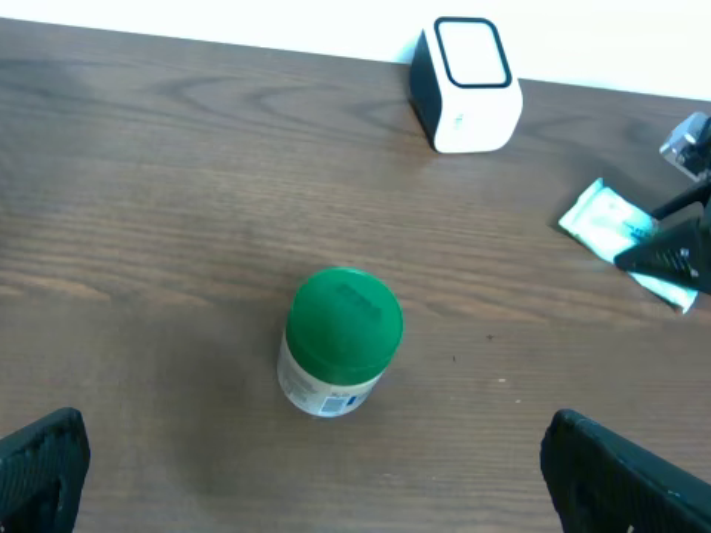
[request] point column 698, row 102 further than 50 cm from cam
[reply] yes
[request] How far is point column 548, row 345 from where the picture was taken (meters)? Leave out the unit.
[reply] 0.397
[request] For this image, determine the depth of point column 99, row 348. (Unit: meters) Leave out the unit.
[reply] 0.314
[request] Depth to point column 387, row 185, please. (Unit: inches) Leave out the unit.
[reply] 18.3
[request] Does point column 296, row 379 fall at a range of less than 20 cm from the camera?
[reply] no
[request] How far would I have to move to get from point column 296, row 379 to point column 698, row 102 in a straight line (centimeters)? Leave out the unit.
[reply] 68.9
